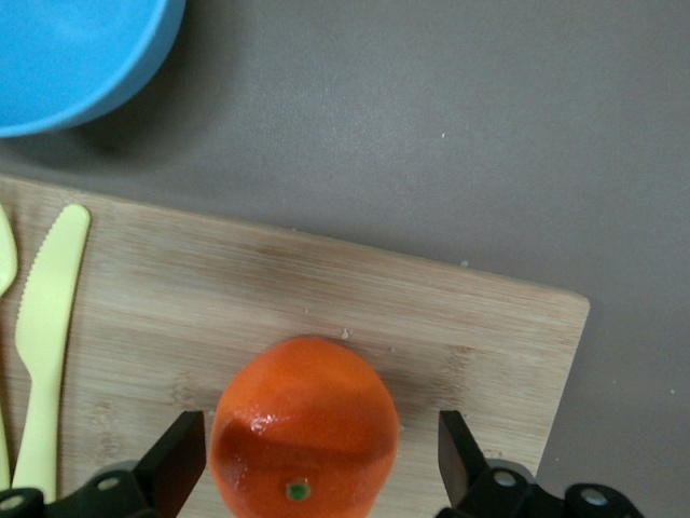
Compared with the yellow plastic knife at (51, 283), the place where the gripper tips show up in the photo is lower.
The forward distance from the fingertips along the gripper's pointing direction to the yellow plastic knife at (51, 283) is 2 centimetres.
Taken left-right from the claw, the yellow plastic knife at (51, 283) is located 12 centimetres left.
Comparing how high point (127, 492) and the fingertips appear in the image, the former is lower.
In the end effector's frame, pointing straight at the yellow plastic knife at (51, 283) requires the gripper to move up.
